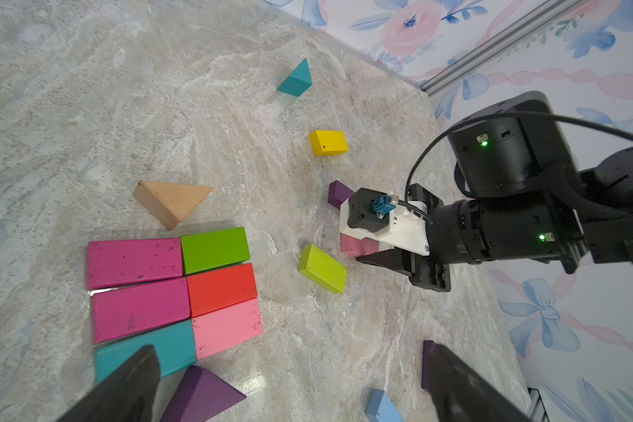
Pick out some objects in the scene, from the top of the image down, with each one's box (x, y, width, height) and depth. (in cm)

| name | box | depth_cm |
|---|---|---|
| teal triangular block | [278, 59, 34, 38] | 36.6 |
| yellow block | [309, 130, 40, 26] | 38.2 |
| wooden triangular block | [133, 180, 80, 50] | 21.5 |
| green rectangular block | [181, 227, 69, 48] | 23.7 |
| pink block | [87, 239, 96, 51] | 19.2 |
| green rectangular block | [298, 244, 49, 49] | 30.8 |
| red rectangular block | [187, 263, 71, 54] | 22.7 |
| pink block | [92, 278, 98, 65] | 18.7 |
| pink block | [192, 298, 72, 62] | 22.1 |
| light blue block | [95, 319, 102, 63] | 20.1 |

